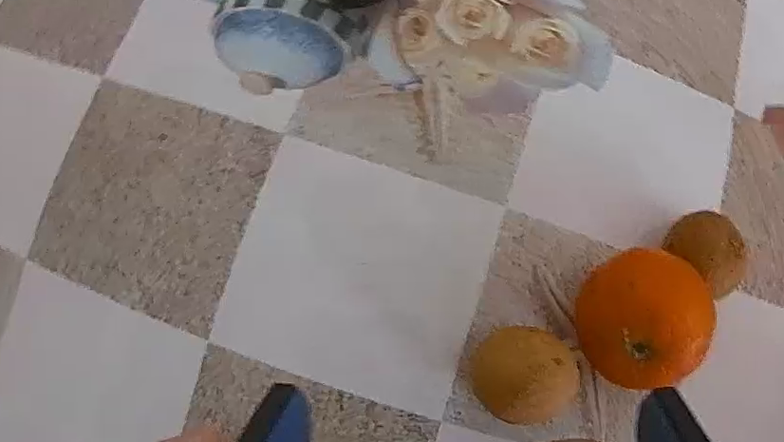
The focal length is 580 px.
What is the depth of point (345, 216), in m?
0.158
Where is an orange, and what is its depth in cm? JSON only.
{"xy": [645, 316], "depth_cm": 13.3}
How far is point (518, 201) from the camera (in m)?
0.167
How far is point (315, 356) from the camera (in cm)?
15.0
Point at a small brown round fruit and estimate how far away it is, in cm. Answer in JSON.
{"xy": [524, 375], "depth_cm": 13.4}
